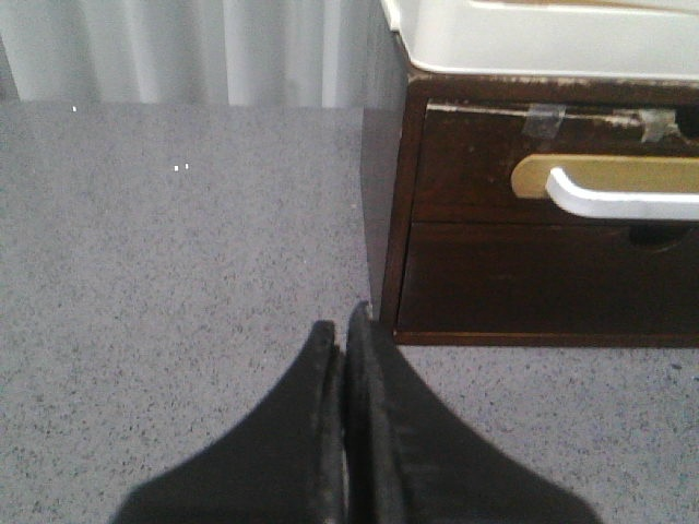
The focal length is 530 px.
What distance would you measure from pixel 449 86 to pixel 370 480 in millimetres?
242

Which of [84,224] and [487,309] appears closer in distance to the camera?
[487,309]

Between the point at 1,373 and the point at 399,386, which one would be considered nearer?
the point at 399,386

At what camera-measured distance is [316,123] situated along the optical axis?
0.71 meters

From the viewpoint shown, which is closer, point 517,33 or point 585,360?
point 517,33

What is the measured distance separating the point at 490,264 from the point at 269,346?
172mm

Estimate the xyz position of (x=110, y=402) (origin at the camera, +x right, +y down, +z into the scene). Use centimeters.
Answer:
(-15.9, 10.9, 35.7)

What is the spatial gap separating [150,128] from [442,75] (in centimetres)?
50.2

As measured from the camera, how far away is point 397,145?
0.31m

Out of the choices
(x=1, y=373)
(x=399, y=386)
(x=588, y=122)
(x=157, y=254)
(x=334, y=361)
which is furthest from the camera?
(x=157, y=254)

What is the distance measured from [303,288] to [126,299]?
0.14 m

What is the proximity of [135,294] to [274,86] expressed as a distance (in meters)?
0.40

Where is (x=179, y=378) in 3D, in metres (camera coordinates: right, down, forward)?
(-0.119, 0.098, 0.374)

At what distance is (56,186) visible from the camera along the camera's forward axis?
0.56 m

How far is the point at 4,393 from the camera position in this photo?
0.36 m

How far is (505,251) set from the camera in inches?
13.75

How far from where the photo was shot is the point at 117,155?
620 millimetres

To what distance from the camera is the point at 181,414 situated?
0.35m

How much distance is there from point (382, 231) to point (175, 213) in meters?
0.25

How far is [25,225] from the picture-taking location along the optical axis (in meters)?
0.51

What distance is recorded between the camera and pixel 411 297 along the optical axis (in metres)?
0.37

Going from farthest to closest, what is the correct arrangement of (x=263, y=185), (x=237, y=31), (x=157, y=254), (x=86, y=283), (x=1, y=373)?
1. (x=237, y=31)
2. (x=263, y=185)
3. (x=157, y=254)
4. (x=86, y=283)
5. (x=1, y=373)

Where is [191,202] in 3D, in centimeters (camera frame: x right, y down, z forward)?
(-16.2, -3.6, 54.9)
